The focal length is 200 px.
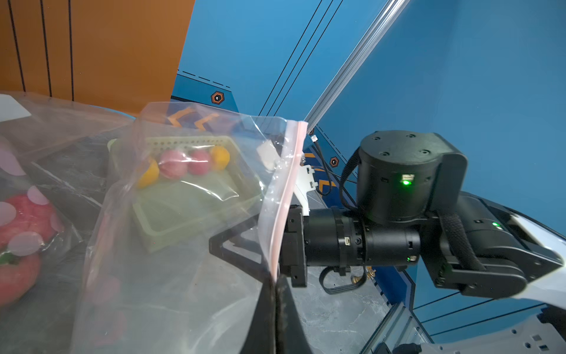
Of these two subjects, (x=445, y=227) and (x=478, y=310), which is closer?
(x=445, y=227)

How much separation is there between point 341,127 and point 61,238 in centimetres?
86.4

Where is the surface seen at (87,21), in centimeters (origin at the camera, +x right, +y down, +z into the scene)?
(-37.8, -28.4, 39.6)

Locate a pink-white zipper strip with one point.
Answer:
[283,196]

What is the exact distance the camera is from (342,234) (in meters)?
0.190

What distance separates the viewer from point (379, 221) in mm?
171

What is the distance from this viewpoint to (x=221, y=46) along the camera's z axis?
0.548m

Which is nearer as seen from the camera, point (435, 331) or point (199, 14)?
point (199, 14)

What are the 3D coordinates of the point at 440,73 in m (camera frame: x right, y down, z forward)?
(0.503, -0.288, 0.610)

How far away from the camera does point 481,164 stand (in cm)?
54.5

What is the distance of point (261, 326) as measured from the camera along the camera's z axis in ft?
0.215

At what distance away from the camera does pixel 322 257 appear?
7.65 inches

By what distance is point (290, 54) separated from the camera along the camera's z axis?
2.179 ft

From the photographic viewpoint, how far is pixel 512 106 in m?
0.506

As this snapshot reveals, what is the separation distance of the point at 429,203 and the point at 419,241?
3.8cm

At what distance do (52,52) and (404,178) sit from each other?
65.2 cm

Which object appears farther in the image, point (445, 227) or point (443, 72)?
point (443, 72)

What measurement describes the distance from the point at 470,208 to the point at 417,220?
6.7cm
